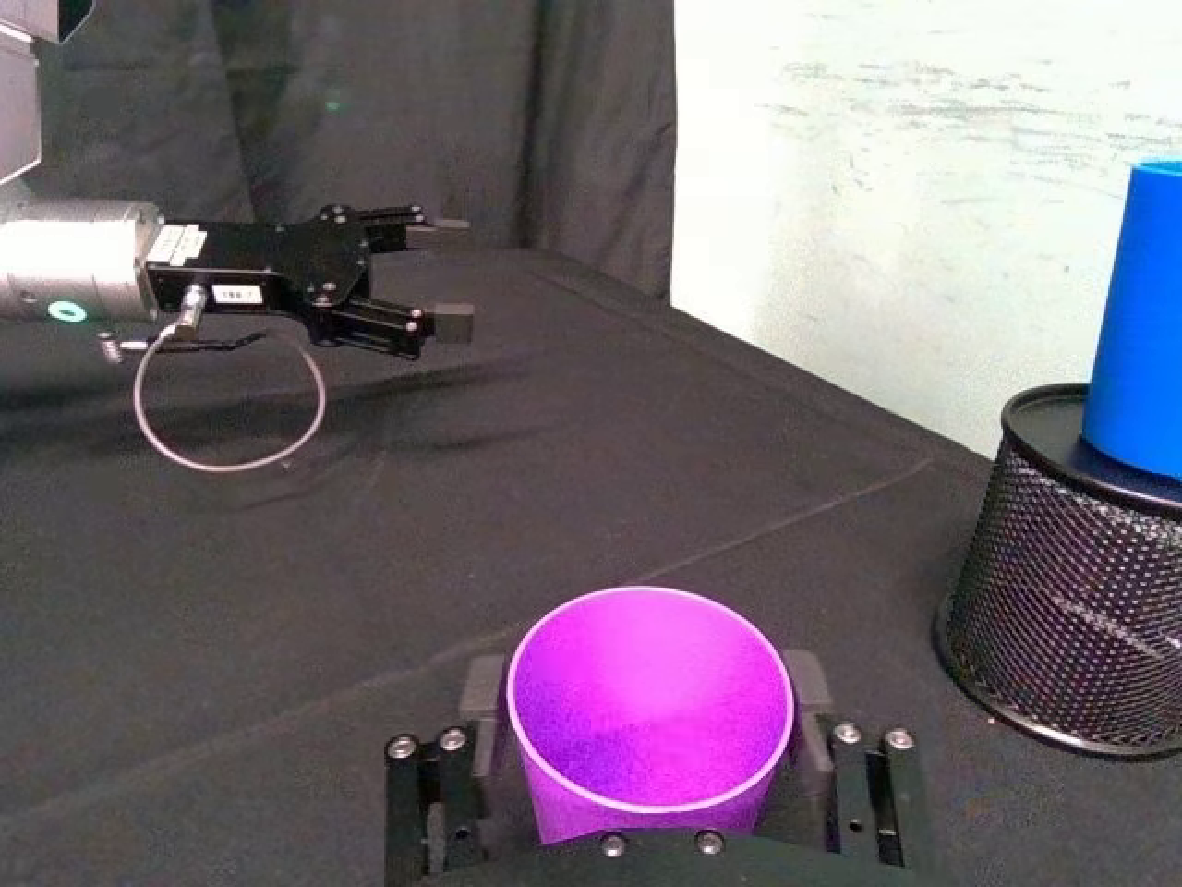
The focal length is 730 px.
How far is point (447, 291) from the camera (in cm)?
70.8
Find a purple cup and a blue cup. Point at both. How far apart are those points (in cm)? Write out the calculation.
Purple cup: pixel (651, 697), depth ≈ 17.4 cm
Blue cup: pixel (1134, 392), depth ≈ 21.0 cm
Gap across the image ≈ 16.3 cm
Depth gap = 21.0 - 17.4 = 3.6 cm
Total distance = √(gap across the image² + depth gap²) = √(16.3² + 3.6²) = 16.7 cm
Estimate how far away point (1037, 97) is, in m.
0.607
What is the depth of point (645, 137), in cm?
85.9
